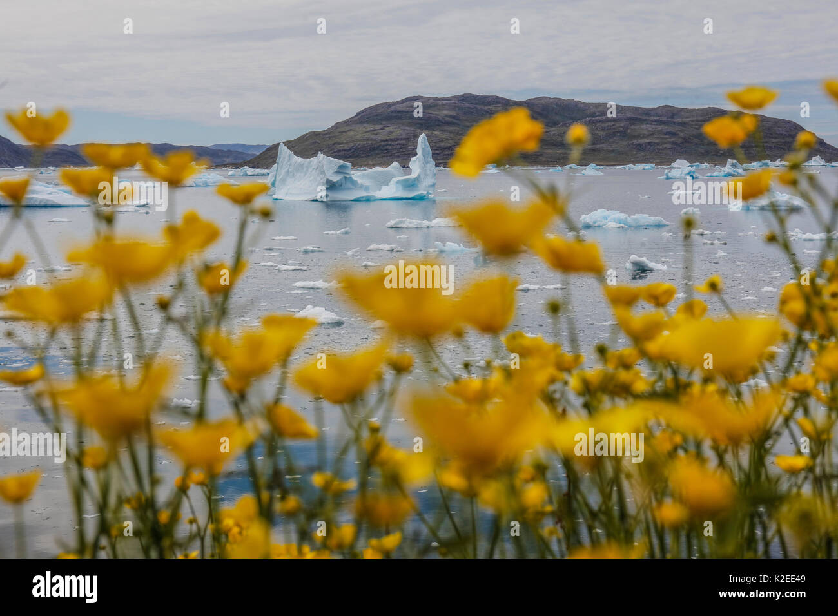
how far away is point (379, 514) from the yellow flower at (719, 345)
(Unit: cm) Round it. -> I get 8 cm.
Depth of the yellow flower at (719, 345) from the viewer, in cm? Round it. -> Somewhere near 24 cm.
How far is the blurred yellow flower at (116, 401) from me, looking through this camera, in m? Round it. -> The depth is 0.24 m.
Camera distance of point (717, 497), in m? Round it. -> Roughly 0.24 m from the viewpoint.
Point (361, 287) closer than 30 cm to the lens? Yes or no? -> Yes
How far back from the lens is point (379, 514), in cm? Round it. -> It's roughly 25 cm from the lens.
